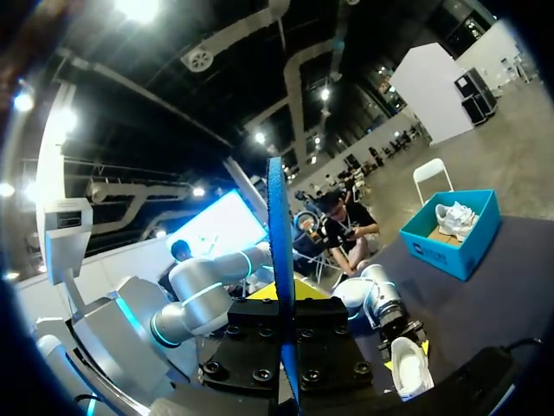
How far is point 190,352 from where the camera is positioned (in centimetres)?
41.3

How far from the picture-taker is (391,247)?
0.878 m

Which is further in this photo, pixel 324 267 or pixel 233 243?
pixel 324 267

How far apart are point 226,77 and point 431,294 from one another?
5.205 m

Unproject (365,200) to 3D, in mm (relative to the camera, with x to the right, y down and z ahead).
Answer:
(2463, -403, 5491)

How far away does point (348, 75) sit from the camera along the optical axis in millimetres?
5249

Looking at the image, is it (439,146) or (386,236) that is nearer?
(386,236)

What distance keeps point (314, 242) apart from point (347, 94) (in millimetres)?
6556

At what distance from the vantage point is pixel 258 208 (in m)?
5.834

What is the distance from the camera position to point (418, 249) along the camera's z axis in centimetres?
58.5

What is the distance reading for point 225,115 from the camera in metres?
4.454

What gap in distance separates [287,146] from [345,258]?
6.333 m

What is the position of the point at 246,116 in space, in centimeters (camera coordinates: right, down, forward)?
(-130.9, -295.6, 492.3)

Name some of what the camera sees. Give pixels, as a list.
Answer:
- shoe [409, 368]

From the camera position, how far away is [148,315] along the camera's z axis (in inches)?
14.63

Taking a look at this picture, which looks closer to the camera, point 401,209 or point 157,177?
point 401,209

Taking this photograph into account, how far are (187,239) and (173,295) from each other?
1465 millimetres

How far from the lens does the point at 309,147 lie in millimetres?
7189
